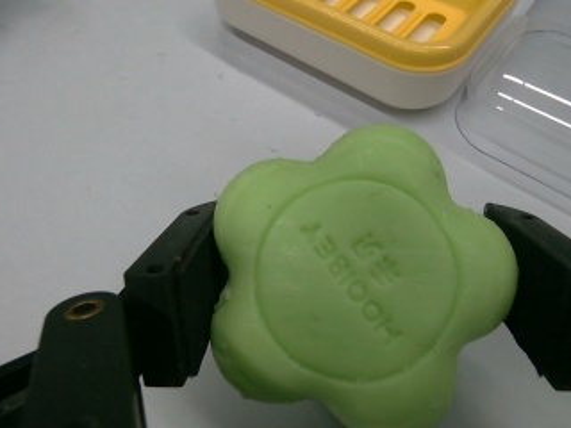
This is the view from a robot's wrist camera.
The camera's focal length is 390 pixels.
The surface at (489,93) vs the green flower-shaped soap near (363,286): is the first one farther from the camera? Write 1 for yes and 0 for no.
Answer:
1
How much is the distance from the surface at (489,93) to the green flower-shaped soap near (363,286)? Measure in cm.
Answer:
Just about 14.7 cm.
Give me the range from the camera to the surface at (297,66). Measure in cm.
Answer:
I'd say 18.9 cm.
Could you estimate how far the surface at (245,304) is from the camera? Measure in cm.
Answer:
About 7.0 cm.
